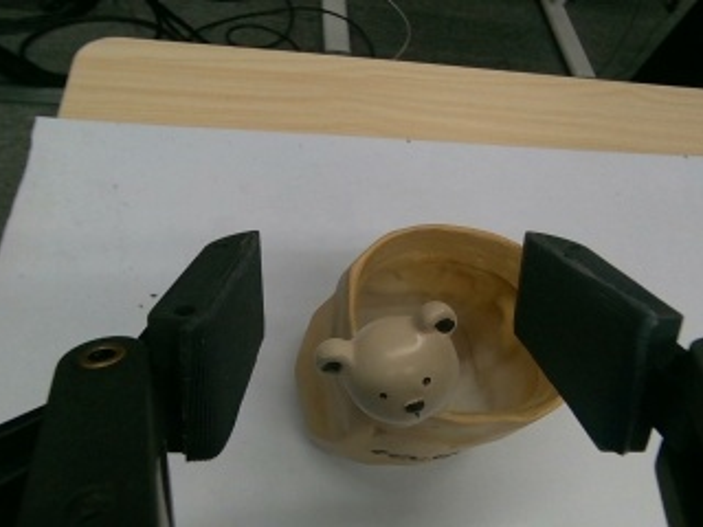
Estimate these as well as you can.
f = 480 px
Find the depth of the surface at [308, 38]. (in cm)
130.9 centimeters
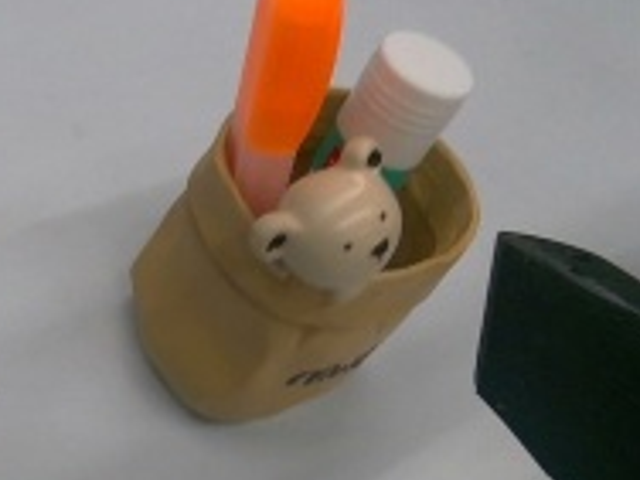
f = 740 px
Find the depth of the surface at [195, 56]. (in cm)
32.9 centimeters
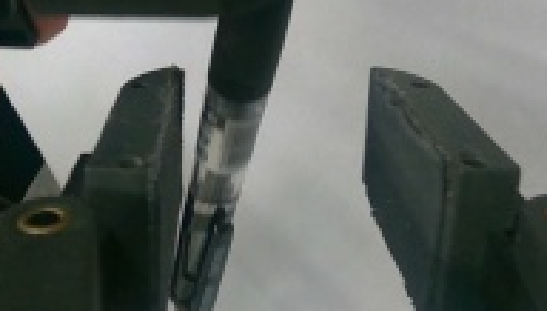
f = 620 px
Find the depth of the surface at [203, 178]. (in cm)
10.0 centimeters
